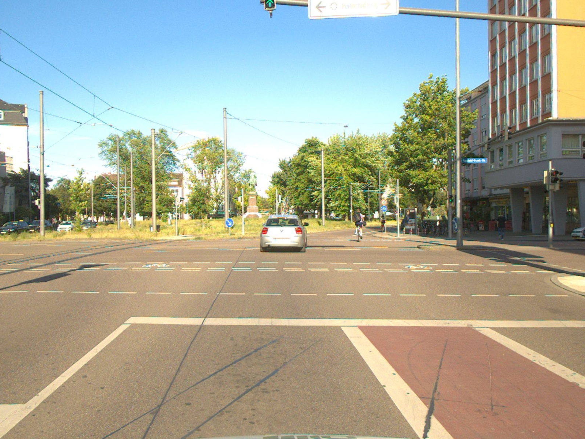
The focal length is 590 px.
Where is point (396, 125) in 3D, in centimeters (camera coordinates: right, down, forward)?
(1127, -968, 6412)

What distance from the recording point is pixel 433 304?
33.4 feet

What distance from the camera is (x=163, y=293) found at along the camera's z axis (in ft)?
36.8

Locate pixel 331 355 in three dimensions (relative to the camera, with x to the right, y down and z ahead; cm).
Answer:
(43, 143, 655)

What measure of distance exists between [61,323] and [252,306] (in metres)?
3.06

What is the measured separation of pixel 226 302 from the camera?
10242mm

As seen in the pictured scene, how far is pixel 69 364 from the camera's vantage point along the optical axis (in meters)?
5.94

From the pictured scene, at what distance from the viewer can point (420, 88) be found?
55090 mm

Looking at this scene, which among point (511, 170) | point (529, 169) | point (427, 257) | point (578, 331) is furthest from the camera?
point (511, 170)

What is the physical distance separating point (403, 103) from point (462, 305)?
59288mm

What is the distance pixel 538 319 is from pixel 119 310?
6423 mm

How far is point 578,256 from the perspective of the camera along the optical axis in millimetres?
20230

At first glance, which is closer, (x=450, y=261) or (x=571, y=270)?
(x=571, y=270)

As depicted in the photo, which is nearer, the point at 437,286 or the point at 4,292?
the point at 4,292

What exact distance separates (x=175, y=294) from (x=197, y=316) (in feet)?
8.16

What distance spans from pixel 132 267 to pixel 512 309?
1023 cm

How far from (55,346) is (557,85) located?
147ft

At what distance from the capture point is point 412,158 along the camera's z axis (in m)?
54.7

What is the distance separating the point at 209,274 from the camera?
572 inches

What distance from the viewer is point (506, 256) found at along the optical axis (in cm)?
2031

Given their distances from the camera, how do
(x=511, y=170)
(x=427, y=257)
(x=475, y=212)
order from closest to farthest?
(x=427, y=257) → (x=511, y=170) → (x=475, y=212)

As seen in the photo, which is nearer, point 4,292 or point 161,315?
point 161,315

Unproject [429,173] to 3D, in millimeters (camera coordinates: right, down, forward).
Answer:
(12198, -3889, 53023)
